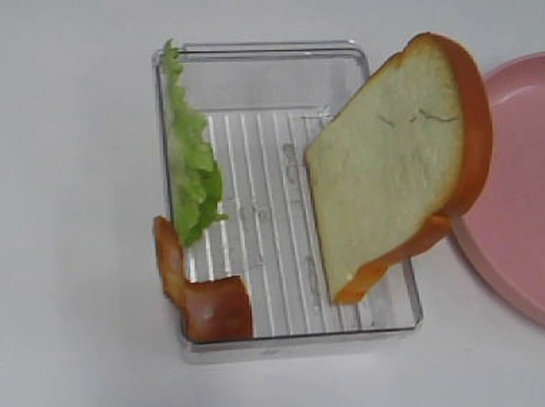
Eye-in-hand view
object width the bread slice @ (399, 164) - 13.5 cm
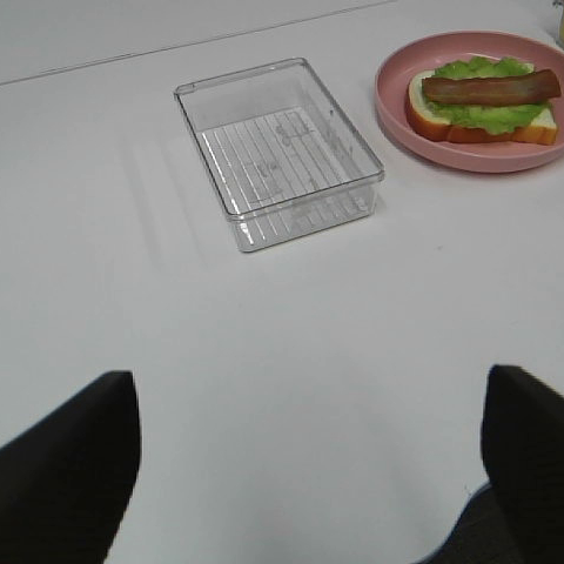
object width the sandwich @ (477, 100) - 13.2 cm
